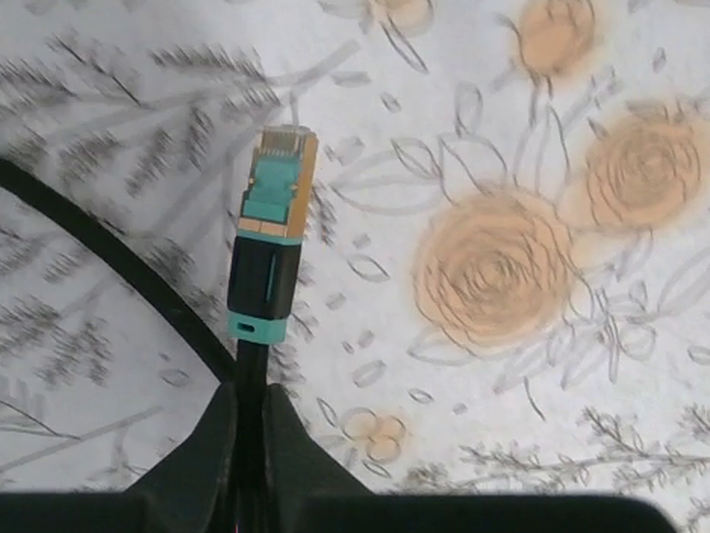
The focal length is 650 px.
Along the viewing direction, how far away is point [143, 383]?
16.2 cm

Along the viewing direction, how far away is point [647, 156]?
16.4 cm

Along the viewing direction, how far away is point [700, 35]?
16.0 cm

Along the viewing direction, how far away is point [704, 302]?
17.4 cm

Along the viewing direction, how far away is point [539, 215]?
16.5 cm

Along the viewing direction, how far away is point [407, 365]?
16.9 cm

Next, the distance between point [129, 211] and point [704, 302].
14.4 cm

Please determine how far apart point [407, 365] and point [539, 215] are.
4.8 cm

